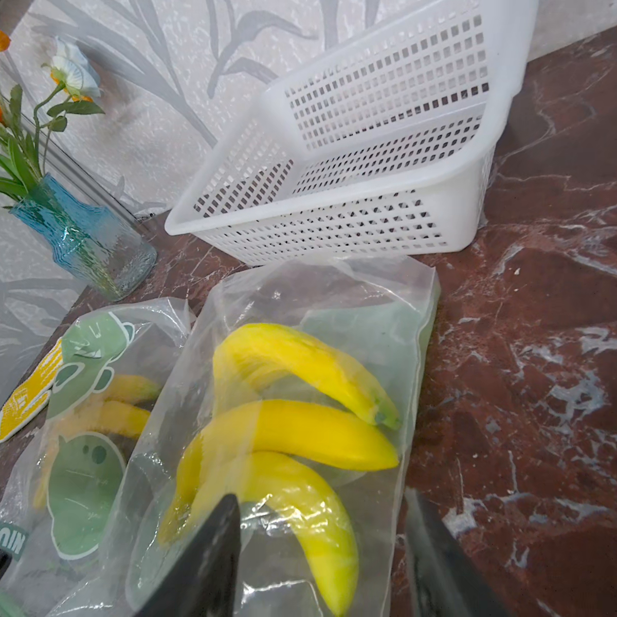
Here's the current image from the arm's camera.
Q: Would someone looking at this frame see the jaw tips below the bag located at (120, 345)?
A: Yes.
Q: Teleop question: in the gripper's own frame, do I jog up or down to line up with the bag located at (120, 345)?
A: In the gripper's frame, pointing straight at the bag located at (120, 345) requires the gripper to move down.
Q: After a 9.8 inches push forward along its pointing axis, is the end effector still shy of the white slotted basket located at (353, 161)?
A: Yes.
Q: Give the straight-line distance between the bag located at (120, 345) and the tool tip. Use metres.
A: Close to 0.407 metres.
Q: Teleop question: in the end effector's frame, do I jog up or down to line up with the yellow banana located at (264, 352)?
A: For pointing at the yellow banana located at (264, 352), the required vertical shift in the end effector's frame is down.
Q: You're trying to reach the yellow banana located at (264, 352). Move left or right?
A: Left, that's it.
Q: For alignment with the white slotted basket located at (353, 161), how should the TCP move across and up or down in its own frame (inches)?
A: It's 1.6 inches right and 1.9 inches up in the gripper's frame.
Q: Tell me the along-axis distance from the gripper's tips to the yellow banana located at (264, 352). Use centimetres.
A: 15.7 centimetres.
